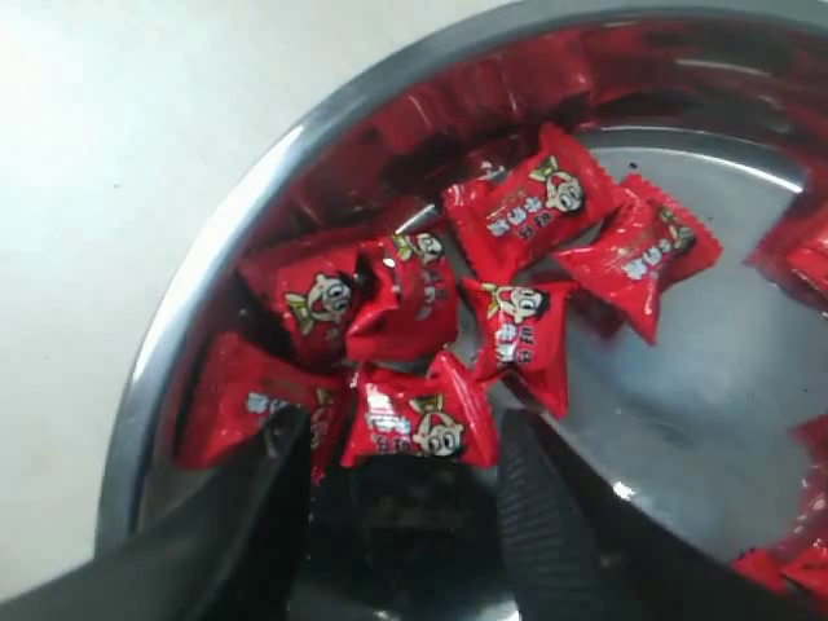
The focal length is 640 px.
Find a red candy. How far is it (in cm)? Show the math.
Position in the image: (435, 414)
Endpoints: (357, 409), (489, 409)
Size in pixels = 489 − 357 = 132 px
Actual size ≈ 3.1 cm
Depth = focal length × actual size ÷ size in pixels = 640 × 3.1 ÷ 132 = 15.0 cm
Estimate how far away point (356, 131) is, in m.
0.143
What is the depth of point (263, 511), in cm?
8.4
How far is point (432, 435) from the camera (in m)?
0.145
